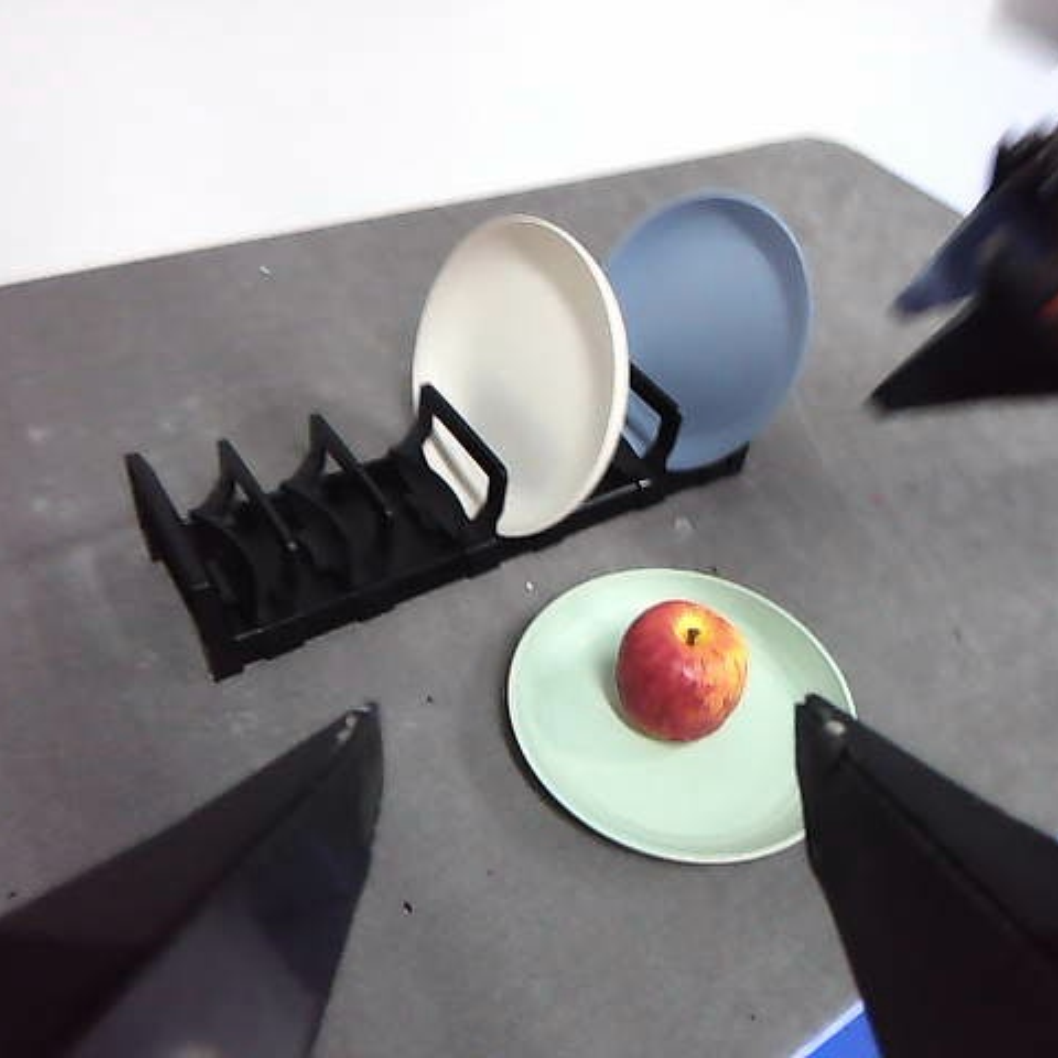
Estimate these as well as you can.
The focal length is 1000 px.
- grip width for the apple: 7.2 cm.
- deeper object, the apple vs the blue plate: The blue plate.
- the blue plate near column 710, row 281 ↔ the apple near column 679, row 666 distance: 31.1 cm.
